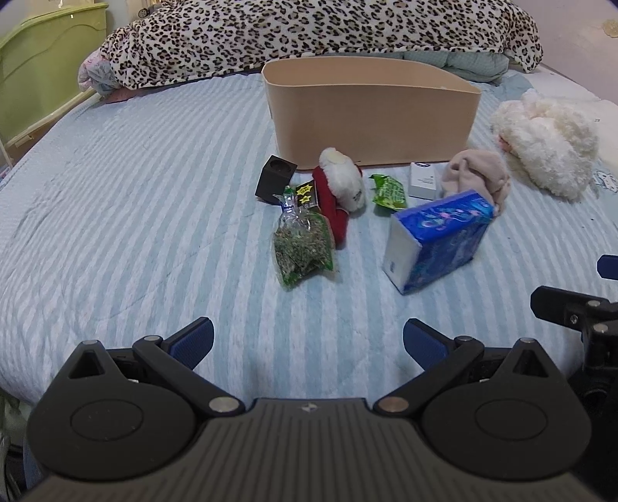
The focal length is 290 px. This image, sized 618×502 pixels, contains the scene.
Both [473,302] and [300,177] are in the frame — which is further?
[300,177]

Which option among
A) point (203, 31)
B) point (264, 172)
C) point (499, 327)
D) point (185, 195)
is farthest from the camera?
point (203, 31)

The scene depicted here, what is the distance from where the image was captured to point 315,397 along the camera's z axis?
191mm

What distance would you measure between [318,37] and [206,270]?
70.9cm

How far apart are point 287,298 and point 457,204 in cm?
16.0

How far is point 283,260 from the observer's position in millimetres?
248

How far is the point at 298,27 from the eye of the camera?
0.602 meters

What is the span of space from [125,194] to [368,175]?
340 mm

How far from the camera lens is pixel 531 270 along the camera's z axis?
0.244m

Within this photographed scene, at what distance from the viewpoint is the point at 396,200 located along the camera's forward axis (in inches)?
11.98

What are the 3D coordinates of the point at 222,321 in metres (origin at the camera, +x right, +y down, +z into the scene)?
(-0.073, 0.059, 0.227)

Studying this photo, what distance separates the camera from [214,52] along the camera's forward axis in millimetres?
643

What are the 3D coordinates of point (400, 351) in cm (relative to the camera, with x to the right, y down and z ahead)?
(7.0, 7.9, 20.8)

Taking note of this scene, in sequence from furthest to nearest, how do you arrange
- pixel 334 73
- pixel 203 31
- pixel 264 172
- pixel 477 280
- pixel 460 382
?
pixel 203 31 > pixel 334 73 > pixel 264 172 > pixel 477 280 > pixel 460 382

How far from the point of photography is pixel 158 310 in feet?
0.763

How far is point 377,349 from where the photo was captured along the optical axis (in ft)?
0.689

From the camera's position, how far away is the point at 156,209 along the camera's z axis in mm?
321

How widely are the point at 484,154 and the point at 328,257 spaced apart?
0.204 meters

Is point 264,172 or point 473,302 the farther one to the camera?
point 264,172

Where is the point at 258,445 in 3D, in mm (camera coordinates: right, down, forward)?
(-10, 39, 47)

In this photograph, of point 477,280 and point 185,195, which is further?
point 185,195

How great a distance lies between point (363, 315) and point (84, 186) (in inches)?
19.03

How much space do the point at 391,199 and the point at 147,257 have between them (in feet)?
0.883
